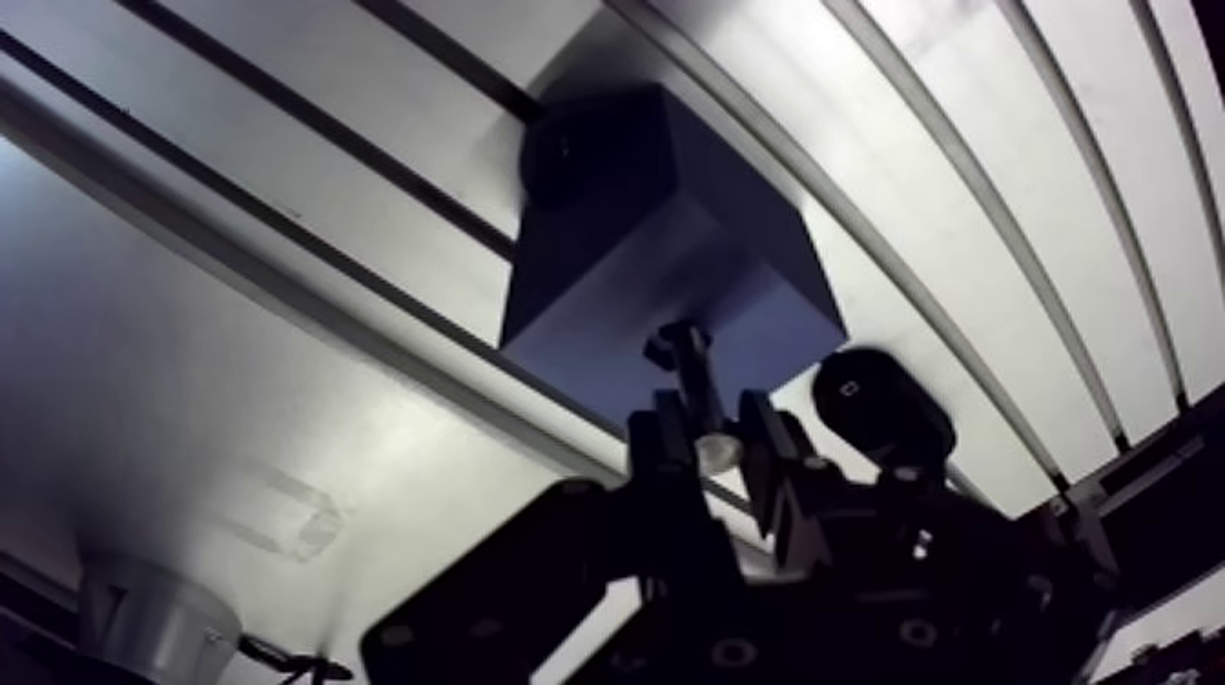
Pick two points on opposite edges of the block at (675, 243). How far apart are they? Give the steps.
Physical span ≈ 10.1 cm
Opposite edges: (509, 285), (798, 213)
Span in pixels = √((798 - 509)² + (285 - 213)²) = 298 px
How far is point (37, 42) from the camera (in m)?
0.191
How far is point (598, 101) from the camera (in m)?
0.219
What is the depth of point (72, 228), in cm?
23.8
